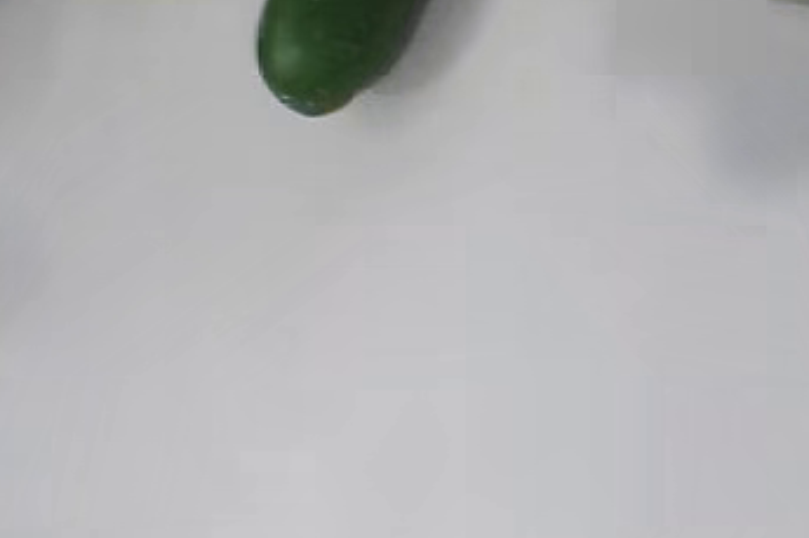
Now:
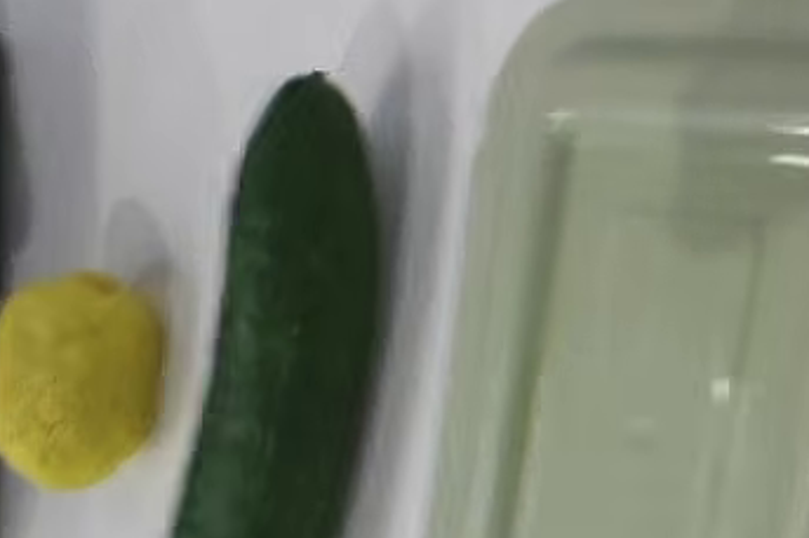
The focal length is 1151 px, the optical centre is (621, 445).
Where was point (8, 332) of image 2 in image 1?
out of view
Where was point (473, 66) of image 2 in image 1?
out of view
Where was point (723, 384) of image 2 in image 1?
out of view
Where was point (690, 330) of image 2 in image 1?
out of view
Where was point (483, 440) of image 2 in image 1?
out of view
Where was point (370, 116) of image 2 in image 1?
out of view
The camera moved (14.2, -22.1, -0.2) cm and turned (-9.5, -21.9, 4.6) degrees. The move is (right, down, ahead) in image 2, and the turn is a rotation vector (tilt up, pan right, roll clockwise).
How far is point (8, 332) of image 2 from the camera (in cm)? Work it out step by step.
Match in image 1: out of view, so can't triangulate
Depth by eye: about 34.3 cm
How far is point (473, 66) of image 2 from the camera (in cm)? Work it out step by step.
Match in image 1: out of view, so can't triangulate
Depth by eye: about 28.2 cm
